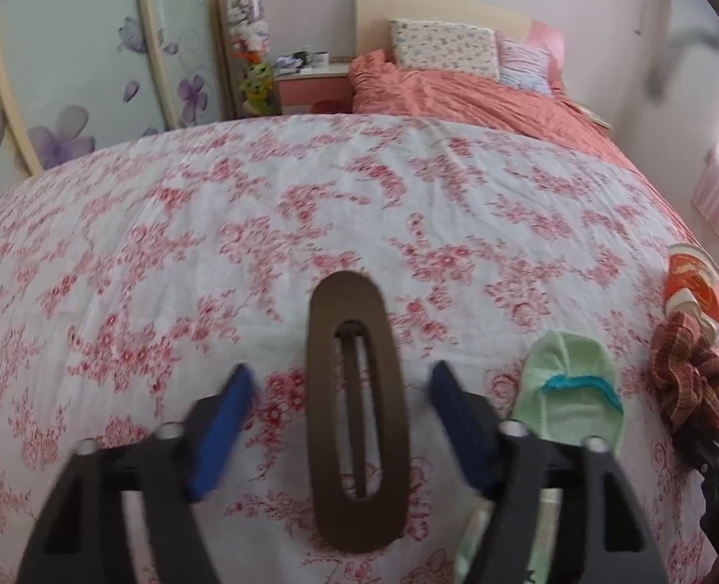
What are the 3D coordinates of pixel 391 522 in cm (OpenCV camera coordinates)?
(1.1, 7.4, 7.9)

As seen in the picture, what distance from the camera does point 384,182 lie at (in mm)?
206

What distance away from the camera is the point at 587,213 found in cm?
20.6

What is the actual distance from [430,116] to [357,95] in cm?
38.6

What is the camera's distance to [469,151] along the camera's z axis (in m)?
0.246

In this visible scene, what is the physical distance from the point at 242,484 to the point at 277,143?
254mm

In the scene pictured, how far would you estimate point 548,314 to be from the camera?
0.471 feet

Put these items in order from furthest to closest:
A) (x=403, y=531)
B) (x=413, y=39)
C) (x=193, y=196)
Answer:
1. (x=413, y=39)
2. (x=193, y=196)
3. (x=403, y=531)

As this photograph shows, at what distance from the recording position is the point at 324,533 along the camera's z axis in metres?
0.076

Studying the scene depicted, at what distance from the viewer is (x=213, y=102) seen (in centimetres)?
148.7

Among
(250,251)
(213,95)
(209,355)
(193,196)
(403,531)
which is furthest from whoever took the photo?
(213,95)

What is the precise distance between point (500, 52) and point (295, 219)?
2093 mm

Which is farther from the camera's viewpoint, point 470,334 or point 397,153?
point 397,153

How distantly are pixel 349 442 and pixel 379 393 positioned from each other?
0.96 inches

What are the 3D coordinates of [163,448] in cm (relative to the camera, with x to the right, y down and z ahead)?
(-4.8, 3.9, 5.9)

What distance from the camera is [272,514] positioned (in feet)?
0.281

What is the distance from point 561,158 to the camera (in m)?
0.270

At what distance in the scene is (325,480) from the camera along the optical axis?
0.084 meters

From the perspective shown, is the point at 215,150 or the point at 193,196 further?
the point at 215,150

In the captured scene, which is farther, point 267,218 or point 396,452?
point 267,218

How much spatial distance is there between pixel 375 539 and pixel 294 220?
165 mm

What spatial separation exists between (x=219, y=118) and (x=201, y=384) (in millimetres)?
2063

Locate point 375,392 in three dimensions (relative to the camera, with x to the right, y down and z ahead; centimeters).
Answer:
(0.6, 3.4, 10.1)
